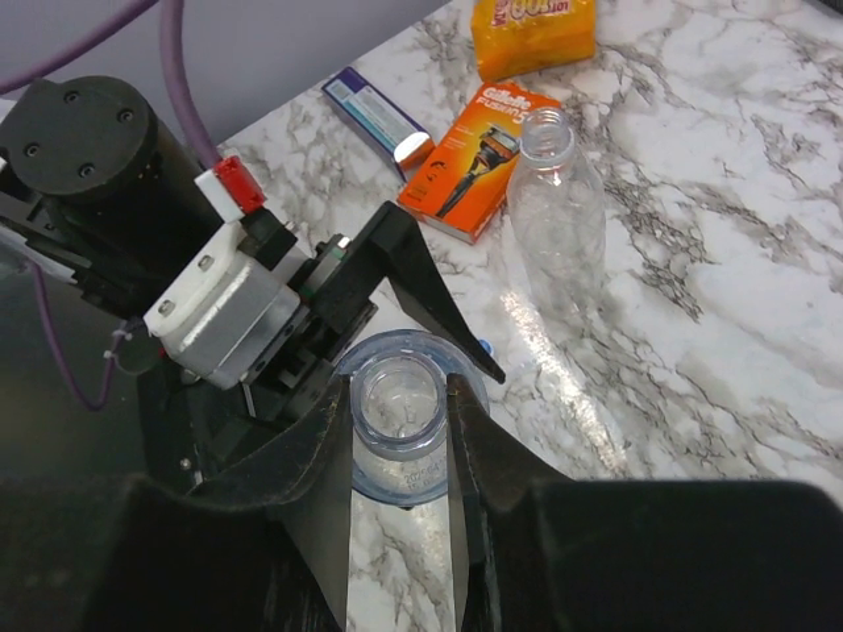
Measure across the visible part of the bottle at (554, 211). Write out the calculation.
True size ≈ 6.0 cm
Edge pixels: (511, 222), (603, 199)
Size in the image = √((603 − 511)² + (222 − 199)²) = 95 px
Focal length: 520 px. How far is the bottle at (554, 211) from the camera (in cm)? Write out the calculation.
Distance from the camera = focal length × true size / size in the image = 520 × 6.0 / 95 = 32.8 cm
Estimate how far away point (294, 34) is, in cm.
69.1
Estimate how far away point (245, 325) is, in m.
0.17
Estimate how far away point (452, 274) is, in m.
0.52
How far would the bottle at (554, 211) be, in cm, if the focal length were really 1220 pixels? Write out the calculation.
Distance from the camera = focal length × true size / size in the image = 1220 × 6.0 / 95 = 77.1 cm
